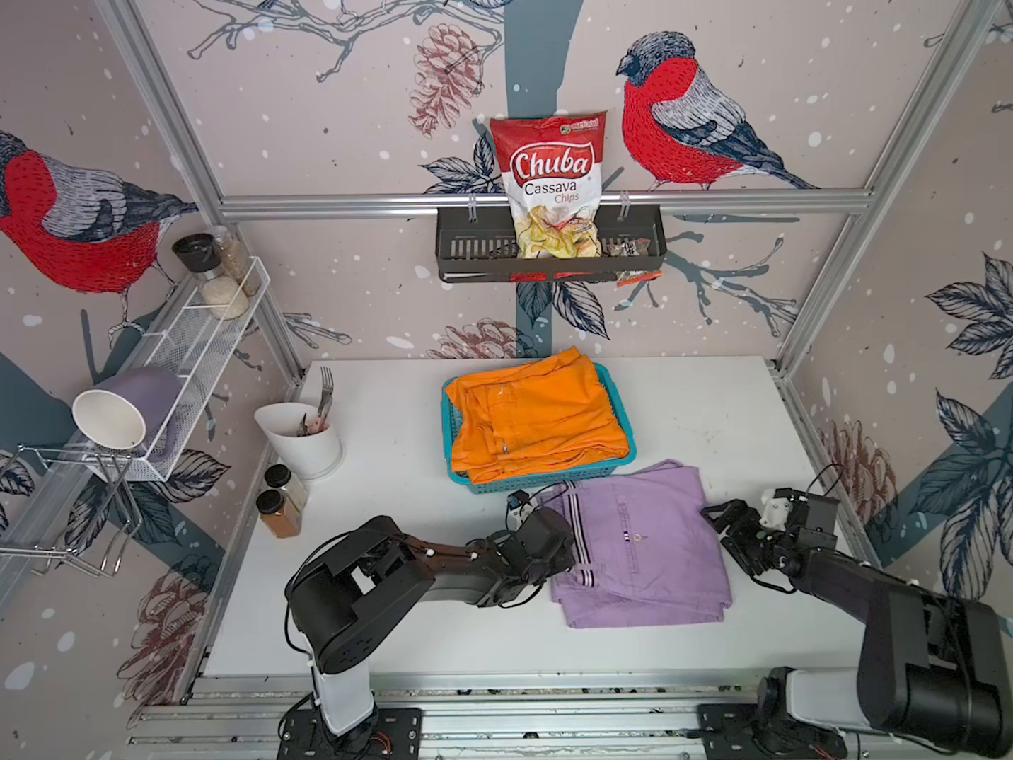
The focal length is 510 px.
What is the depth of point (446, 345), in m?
1.24
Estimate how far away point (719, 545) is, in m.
0.93
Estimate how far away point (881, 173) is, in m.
0.90
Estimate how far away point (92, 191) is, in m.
0.71
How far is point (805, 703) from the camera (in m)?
0.61
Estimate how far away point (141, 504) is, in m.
0.79
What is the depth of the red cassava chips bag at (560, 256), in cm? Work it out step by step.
Edges: (519, 260), (600, 252)
True span: about 14.2 cm
Span in pixels = sqrt((600 - 519)^2 + (260 - 252)^2) = 81 px
Distance = focal length * true span / span in pixels = 510 * 14.2 / 81 = 89.4 cm
